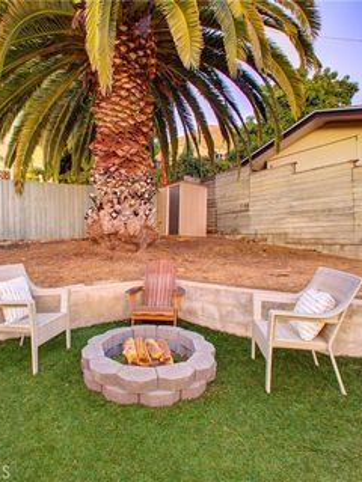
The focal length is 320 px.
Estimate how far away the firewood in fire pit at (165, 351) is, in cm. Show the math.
Edge pixels: (163, 339), (167, 364)
Physical size ≈ 26.0 cm
Size in pixels = √((167 − 163)² + (364 − 339)²) = 25 px
Distance = focal length × physical size / size in pixels = 320 × 26.0 / 25 = 332.8 cm
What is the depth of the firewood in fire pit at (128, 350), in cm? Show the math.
Edge pixels: (127, 337), (132, 364)
Physical size ≈ 27.9 cm
Size in pixels = √((132 − 127)² + (364 − 337)²) = 27 px
Distance = focal length × physical size / size in pixels = 320 × 27.9 / 27 = 330.7 cm
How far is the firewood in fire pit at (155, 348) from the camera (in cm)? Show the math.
Edge pixels: (151, 338), (158, 361)
Physical size ≈ 24.7 cm
Size in pixels = √((158 − 151)² + (361 − 338)²) = 24 px
Distance = focal length × physical size / size in pixels = 320 × 24.7 / 24 = 329.3 cm
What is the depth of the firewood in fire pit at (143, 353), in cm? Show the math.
Edge pixels: (140, 337), (145, 366)
Physical size ≈ 29.4 cm
Size in pixels = √((145 − 140)² + (366 − 337)²) = 29 px
Distance = focal length × physical size / size in pixels = 320 × 29.4 / 29 = 324.4 cm
